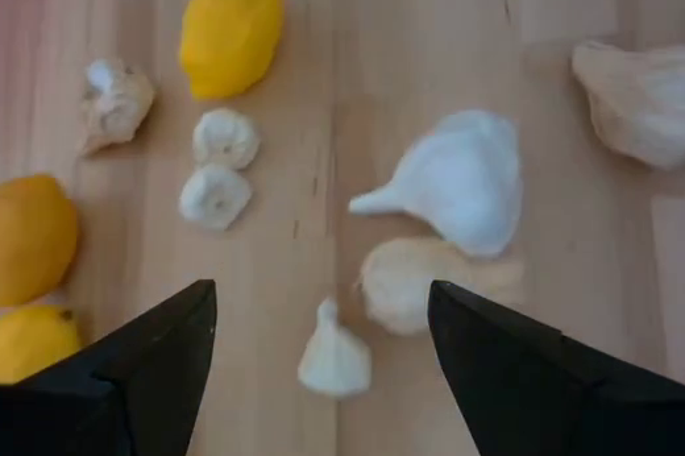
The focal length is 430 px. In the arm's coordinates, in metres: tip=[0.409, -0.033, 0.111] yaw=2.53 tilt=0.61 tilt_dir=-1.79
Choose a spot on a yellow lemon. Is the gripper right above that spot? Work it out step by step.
Yellow lemon: pixel (232, 21)
Going straight down, the gripper lands at: (367, 312)
Gap right in the picture ≈ -0.054 m
Gap up in the picture ≈ 0.137 m
Picture right, in the arm's axes = (cos(yaw), sin(yaw)) = (cos(2.53), sin(2.53)) = (-0.819, 0.574)
Picture up, in the arm's axes = (-sin(yaw), cos(yaw)) = (-0.574, -0.819)
Move = gap right × picture right + gap up × picture up = -0.054 × (-0.819, 0.574) + 0.137 × (-0.574, -0.819) = (-0.034, -0.143) m
Target = tip + move = (0.409, -0.033) + (-0.034, -0.143) = (0.375, -0.176) m
Length of the move = √((-0.034)² + (-0.143)²) = 0.147 m
Lined up (within 0.02 m)? 0.147 ≥ 0.02, so no
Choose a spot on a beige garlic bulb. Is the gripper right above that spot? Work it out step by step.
Beige garlic bulb: pixel (646, 86)
Going straight down, the gripper lands at: (367, 312)
Gap right in the picture ≈ 0.112 m
Gap up in the picture ≈ 0.084 m
Picture right, in the arm's axes = (cos(yaw), sin(yaw)) = (cos(2.53), sin(2.53)) = (-0.819, 0.574)
Picture up, in the arm's axes = (-sin(yaw), cos(yaw)) = (-0.574, -0.819)
Move = gap right × picture right + gap up × picture up = 0.112 × (-0.819, 0.574) + 0.084 × (-0.574, -0.819) = (-0.140, -0.005) m
Target = tip + move = (0.409, -0.033) + (-0.140, -0.005) = (0.269, -0.038) m
Length of the move = √((-0.140)² + (-0.005)²) = 0.140 m
Lined up (within 0.02 m)? 0.140 ≥ 0.02, so no
